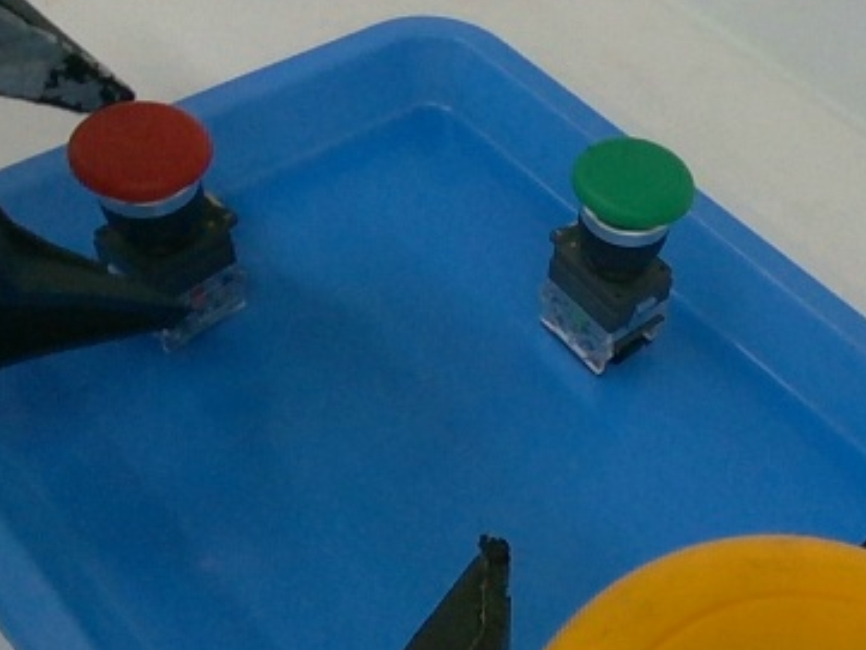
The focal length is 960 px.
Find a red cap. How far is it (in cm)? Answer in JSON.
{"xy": [140, 152], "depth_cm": 26.9}
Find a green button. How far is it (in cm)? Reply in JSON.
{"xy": [634, 183], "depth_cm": 29.1}
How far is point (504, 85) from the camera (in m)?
0.393
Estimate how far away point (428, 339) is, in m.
0.338
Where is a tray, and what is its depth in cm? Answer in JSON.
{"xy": [209, 536], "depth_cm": 28.1}
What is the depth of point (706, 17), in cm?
50.7
